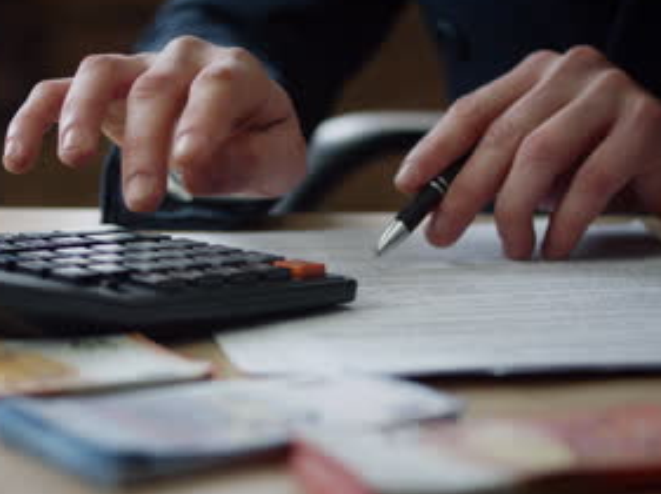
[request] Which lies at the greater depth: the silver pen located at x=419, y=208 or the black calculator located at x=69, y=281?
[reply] Probably the silver pen.
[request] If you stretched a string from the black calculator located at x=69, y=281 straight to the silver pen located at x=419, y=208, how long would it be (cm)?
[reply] Roughly 19.0 centimetres.
